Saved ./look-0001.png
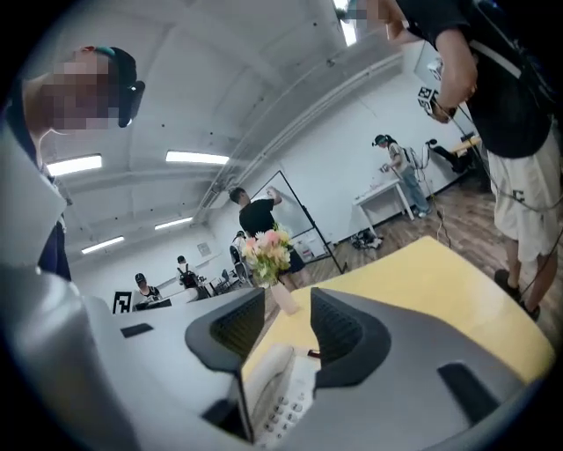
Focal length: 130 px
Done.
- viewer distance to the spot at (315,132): 9 feet
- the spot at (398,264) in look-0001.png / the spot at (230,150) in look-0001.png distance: 14 feet
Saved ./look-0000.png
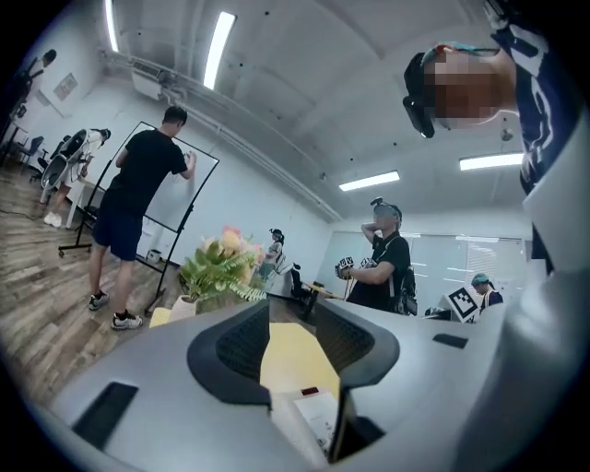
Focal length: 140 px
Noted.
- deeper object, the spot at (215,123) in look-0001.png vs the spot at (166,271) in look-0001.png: the spot at (166,271) in look-0001.png
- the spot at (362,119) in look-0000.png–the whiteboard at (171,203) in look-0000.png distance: 11 feet
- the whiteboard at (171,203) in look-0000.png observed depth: 4 feet
